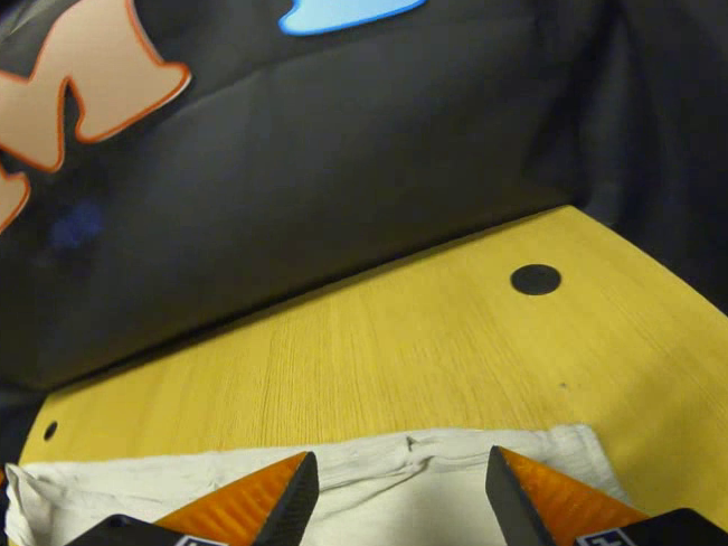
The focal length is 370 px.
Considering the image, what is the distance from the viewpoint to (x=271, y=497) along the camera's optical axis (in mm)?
97

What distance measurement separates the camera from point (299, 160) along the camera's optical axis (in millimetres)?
402

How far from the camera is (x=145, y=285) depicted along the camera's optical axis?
451mm

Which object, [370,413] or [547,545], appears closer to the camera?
[547,545]

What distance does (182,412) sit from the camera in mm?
373

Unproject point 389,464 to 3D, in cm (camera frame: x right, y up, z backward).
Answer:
(1.6, -15.0, -21.9)

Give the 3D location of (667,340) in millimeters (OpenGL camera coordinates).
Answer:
(265, -59, -231)

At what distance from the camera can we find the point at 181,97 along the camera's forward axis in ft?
1.09

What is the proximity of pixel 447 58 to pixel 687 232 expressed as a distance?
1.876 feet

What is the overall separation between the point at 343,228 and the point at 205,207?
0.18 m

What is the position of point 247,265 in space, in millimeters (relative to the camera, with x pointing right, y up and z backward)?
(-155, 14, -467)

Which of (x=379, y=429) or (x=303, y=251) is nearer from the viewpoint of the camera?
(x=379, y=429)

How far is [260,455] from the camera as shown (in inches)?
10.81

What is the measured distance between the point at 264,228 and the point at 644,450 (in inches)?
18.26

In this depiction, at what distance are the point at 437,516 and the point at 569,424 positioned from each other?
0.375 ft

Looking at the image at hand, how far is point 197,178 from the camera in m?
0.39

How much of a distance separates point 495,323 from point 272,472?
282mm

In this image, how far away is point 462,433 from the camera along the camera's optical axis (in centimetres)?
22.2

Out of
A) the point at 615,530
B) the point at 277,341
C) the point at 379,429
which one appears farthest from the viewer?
the point at 277,341

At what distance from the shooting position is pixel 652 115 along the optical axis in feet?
1.43

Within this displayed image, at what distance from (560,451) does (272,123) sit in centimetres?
44.0

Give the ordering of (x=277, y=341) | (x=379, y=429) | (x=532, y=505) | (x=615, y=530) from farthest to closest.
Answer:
1. (x=277, y=341)
2. (x=379, y=429)
3. (x=532, y=505)
4. (x=615, y=530)

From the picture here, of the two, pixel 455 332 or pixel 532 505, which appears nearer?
pixel 532 505
